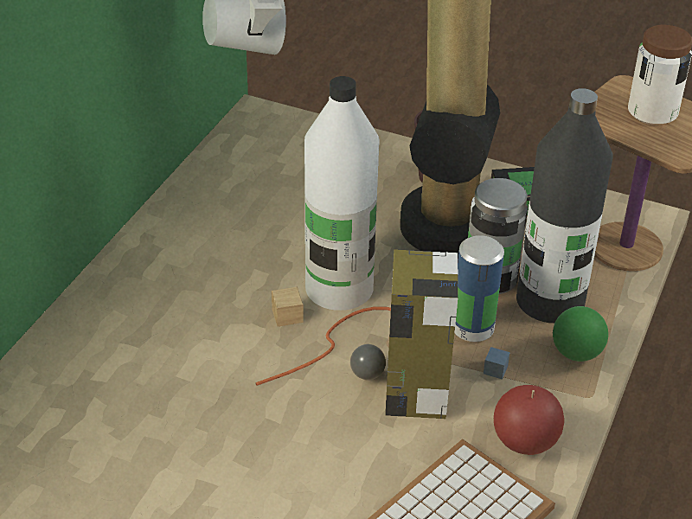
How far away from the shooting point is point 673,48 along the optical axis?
4.884 ft

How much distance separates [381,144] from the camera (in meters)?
1.883

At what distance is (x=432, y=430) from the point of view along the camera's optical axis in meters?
1.454

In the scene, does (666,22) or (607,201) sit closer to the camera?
(607,201)

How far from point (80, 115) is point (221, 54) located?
0.368 m

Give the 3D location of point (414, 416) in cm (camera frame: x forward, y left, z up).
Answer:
(146.7, -8.0, -18.2)

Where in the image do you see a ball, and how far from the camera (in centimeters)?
[368,362], 148.5 centimeters

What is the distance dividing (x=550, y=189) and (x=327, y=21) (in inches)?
82.98

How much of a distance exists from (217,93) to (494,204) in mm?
540

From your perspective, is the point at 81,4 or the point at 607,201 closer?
the point at 81,4

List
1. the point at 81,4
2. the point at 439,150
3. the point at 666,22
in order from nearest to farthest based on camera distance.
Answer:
the point at 81,4 → the point at 439,150 → the point at 666,22

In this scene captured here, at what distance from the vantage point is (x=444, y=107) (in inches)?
61.62

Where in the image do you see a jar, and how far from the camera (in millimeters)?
[660, 74], 1509 millimeters

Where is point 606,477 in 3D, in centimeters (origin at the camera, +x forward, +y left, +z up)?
(226.8, -46.8, -39.2)

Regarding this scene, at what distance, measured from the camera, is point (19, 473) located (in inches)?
54.97

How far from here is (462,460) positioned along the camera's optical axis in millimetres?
1402

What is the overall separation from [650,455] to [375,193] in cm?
104.1

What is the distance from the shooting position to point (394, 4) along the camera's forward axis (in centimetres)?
355.1

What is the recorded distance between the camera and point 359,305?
5.287 ft
